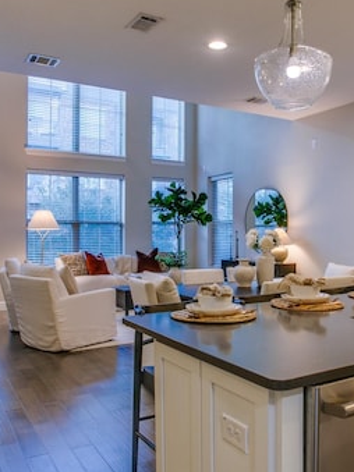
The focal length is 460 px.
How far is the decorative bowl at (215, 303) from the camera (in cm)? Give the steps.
Endpoints: (195, 304), (233, 303)
Real span ≈ 15.5 cm
Apparent span = sqrt((233 - 195)^2 + (304 - 303)^2) = 38 px
Distance from the camera = focal length * real span / apparent span = 460 * 15.5 / 38 = 187.6 cm
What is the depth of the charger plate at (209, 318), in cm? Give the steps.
Endpoints: (171, 318), (256, 317)
Real span ≈ 34.0 cm
Apparent span = sqrt((256 - 171)^2 + (318 - 317)^2) = 85 px
Distance from the camera = focal length * real span / apparent span = 460 * 34.0 / 85 = 184.0 cm
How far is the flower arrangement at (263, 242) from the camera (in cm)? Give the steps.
Endpoints: (245, 239), (277, 239)
Real span ≈ 31.9 cm
Apparent span = 277 - 245 = 32 px
Distance from the camera = focal length * real span / apparent span = 460 * 31.9 / 32 = 458.6 cm
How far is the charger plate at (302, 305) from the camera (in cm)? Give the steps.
Endpoints: (270, 304), (343, 306)
Real span ≈ 34.6 cm
Apparent span = sqrt((343 - 270)^2 + (306 - 304)^2) = 73 px
Distance from the camera = focal length * real span / apparent span = 460 * 34.6 / 73 = 218.0 cm
